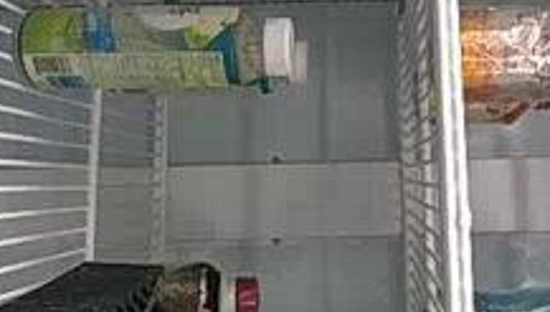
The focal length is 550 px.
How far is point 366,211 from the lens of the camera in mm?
630

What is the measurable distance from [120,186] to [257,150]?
0.157 metres

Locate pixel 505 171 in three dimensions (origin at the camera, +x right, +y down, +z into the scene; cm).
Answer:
(26.3, 1.9, 60.1)

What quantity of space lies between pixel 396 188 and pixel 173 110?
0.282 metres

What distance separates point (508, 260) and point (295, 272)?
24.7cm

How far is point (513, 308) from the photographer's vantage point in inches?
18.03

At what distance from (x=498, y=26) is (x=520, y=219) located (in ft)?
1.074

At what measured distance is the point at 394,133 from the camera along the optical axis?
25.60 inches

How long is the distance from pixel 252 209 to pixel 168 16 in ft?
1.063

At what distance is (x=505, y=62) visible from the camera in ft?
1.108

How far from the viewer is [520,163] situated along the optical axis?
1.964ft

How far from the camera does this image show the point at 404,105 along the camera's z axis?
0.619m

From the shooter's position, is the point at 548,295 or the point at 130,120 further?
the point at 130,120

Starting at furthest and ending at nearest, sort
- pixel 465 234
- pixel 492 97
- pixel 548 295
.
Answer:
pixel 548 295 > pixel 492 97 > pixel 465 234

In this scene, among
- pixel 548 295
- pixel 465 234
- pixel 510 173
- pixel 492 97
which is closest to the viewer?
pixel 465 234

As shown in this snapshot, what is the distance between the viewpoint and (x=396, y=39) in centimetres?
64.8

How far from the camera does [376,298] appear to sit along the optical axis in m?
0.637

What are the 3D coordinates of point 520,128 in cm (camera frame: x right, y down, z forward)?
(29.4, -3.2, 62.5)

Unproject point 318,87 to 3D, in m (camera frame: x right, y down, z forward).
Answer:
(0.053, -0.083, 0.663)

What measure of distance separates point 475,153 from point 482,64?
1.024ft

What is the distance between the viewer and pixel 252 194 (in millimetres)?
653

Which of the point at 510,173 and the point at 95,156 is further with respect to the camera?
the point at 510,173

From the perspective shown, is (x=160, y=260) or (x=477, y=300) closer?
(x=477, y=300)
